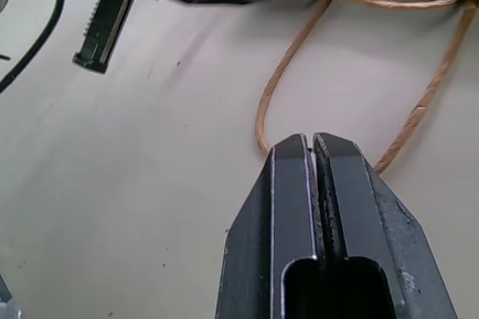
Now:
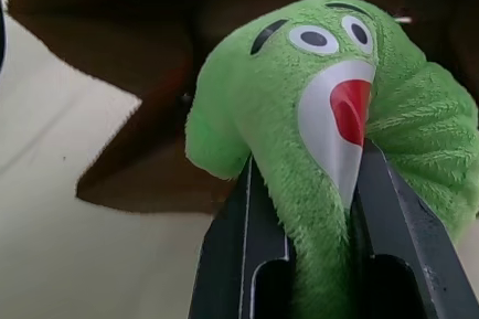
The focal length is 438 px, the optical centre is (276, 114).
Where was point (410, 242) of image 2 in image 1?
on the gripper
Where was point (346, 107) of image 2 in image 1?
moved
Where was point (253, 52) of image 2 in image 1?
moved
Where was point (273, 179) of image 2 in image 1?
moved
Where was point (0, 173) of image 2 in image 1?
[113, 95]
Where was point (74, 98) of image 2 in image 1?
[171, 6]
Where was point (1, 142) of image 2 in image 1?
[111, 68]
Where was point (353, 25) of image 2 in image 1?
out of view
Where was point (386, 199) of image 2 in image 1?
on the gripper
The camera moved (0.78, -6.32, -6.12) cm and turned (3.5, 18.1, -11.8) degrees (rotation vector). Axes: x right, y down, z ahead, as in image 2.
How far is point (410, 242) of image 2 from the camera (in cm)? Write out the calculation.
In image 1: it moves with the camera, so can't triangulate
Depth ≈ 6.0 cm
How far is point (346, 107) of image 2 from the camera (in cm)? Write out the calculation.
In image 1: it moved, so can't triangulate
Depth ≈ 7.5 cm
